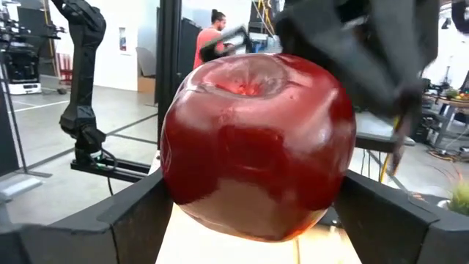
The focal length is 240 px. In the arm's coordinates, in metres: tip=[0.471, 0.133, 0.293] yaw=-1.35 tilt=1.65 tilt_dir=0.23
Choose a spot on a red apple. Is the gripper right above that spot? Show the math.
Red apple: at (258, 136)
Spot straight below the gripper: (256, 174)
Offset right in the image ≈ -0.006 m
Offset up in the image ≈ -0.032 m (measured parallel to the ground, though from here the point appears above the landing spot)
Image right, in the arm's axes = (cos(yaw), sin(yaw)) = (cos(-1.35), sin(-1.35)) = (0.219, -0.976)
Image up, in the arm's axes = (-sin(yaw), cos(yaw)) = (0.976, 0.219)
Move = offset right × image right + offset up × image up = -0.006 × (0.219, -0.976) + (-0.032) × (0.976, 0.219) = (-0.033, -0.001) m
Target = tip + move = (0.471, 0.133) + (-0.033, -0.001) = (0.438, 0.132) m
Length of the move = √((-0.033)² + (-0.001)²) = 0.033 m
Lined up (within 0.02 m)? 0.033 ≥ 0.02, so no
